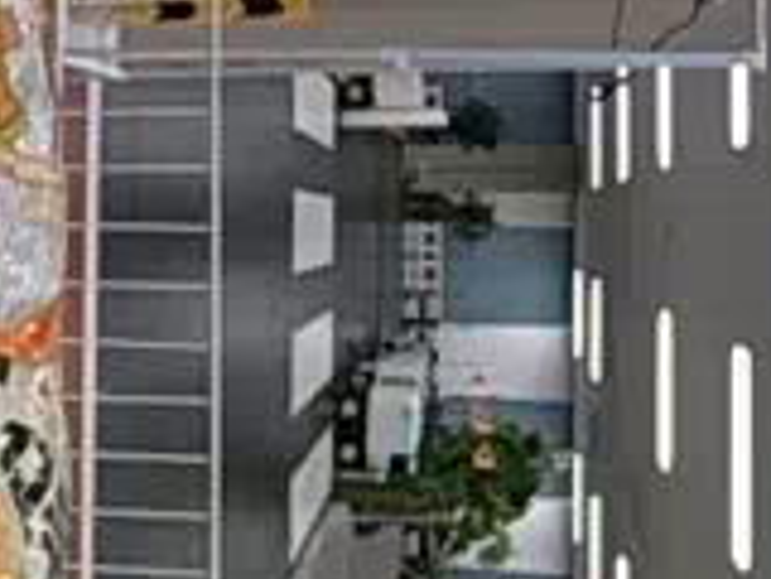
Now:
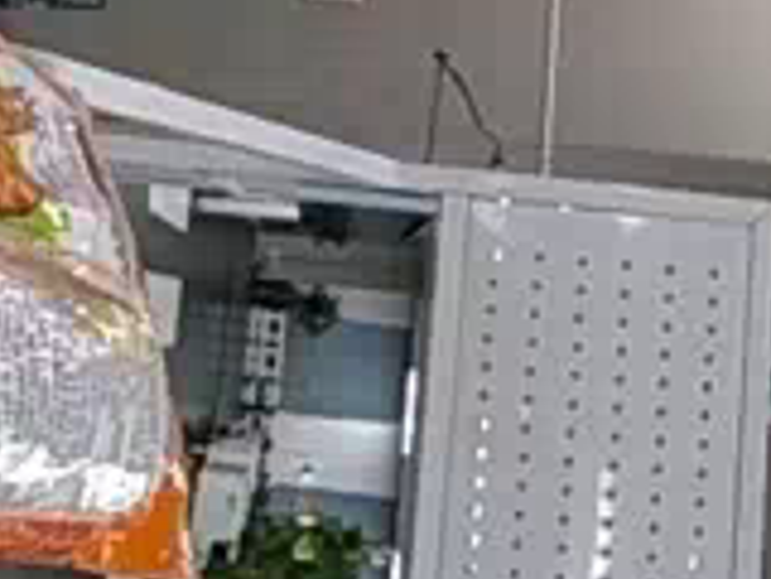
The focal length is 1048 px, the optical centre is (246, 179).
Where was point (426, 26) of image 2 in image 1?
out of view
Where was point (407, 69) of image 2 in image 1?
out of view
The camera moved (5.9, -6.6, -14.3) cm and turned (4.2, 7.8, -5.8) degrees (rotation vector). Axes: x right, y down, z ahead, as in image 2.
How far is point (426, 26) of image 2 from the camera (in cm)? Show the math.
Same point in image 1: out of view, so can't triangulate
Depth ≈ 228.2 cm
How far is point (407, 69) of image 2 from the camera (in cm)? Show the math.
Same point in image 1: out of view, so can't triangulate
Depth ≈ 228.4 cm
